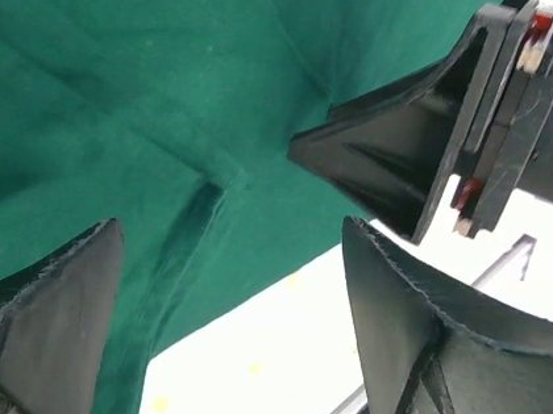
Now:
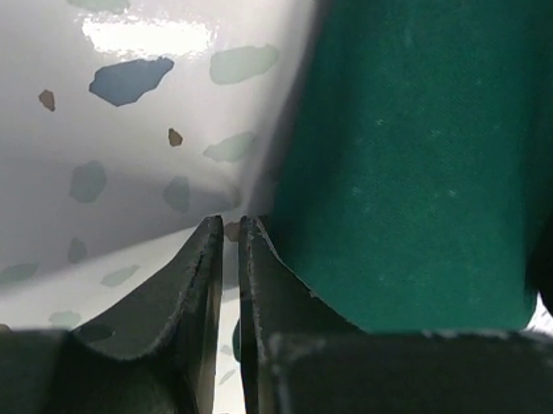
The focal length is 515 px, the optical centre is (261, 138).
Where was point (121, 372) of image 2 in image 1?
on the gripper
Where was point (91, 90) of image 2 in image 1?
out of view
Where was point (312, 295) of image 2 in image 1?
on the gripper
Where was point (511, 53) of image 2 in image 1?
out of view
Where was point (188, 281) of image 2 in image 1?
on the gripper
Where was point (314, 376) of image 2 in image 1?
on the gripper
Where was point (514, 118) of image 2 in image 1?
out of view
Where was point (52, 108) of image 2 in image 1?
out of view
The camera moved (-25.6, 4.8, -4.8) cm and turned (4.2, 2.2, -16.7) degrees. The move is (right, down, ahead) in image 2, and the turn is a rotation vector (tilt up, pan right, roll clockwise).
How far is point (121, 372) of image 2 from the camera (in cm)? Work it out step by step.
In image 1: it moves with the camera, so can't triangulate
Depth by eye ≈ 4.0 cm
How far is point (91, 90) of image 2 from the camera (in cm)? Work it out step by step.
In image 1: out of view, so can't triangulate
Depth by eye ≈ 11.2 cm
